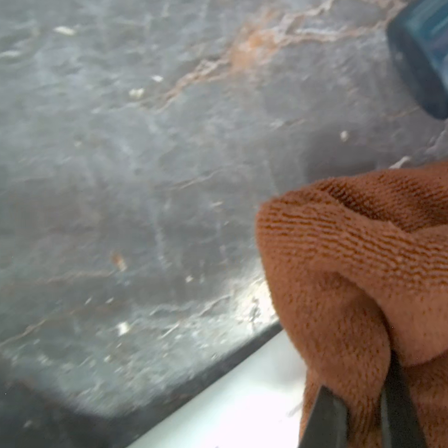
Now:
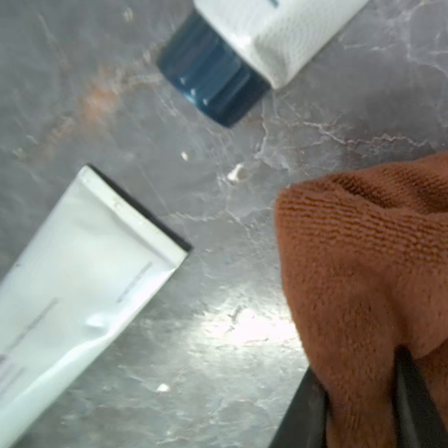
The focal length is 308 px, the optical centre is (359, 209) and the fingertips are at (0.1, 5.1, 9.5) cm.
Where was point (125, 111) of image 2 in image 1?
[284, 68]
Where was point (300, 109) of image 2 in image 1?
out of view
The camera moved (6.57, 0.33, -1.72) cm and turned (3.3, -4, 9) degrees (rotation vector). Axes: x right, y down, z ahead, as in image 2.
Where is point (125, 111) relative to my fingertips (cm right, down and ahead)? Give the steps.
Match in image 1: (284, 68)
Lens distortion: small
Corrected for the turn = (284, 68) rotated by (-3.3, 4, -9) degrees = (289, 102)
Disparity in x = 289 - 125 = 164 px
Pixels from centre = 289 - 359 = -70 px
Depth = (focal length * move right - pixels from centre * move ahead) / disparity = (308 * 6.57 - (-70) * (-1.72)) / 164 = (2023.56 - 120.4) / 164 = 1903.16 / 164 = 11.6 cm
Right of the camera ≈ -8.8 cm
Down from the camera ≈ -3.4 cm
From the fingertips = (right, down, depth) - fingertips = (-8.8, -3.4, 11.6) - (0.1, 5.1, 9.5) = (-8.9, -8.5, 2.1) cm
Between the fingers? no
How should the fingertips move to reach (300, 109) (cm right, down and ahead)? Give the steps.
Match in image 1: out of view, so can't triangulate
Depth ≈ 11.3 cm
Right of the camera ≈ -2.2 cm
Down from the camera ≈ -3.4 cm
From the fingertips = (right, down, depth) - fingertips = (-2.2, -3.4, 11.3) - (0.1, 5.1, 9.5) = (-2.3, -8.5, 1.8) cm
Between the fingers? no
